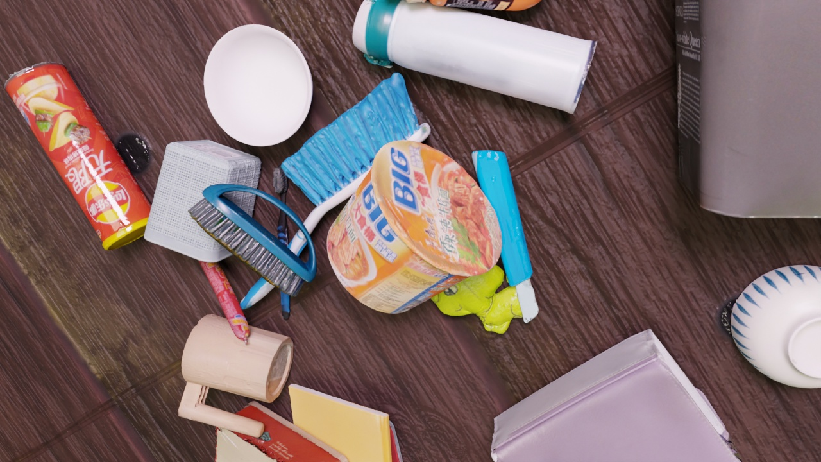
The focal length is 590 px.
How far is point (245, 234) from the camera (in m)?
0.574
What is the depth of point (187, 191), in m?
0.610
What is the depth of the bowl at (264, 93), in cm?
61.6
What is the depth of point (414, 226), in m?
0.519
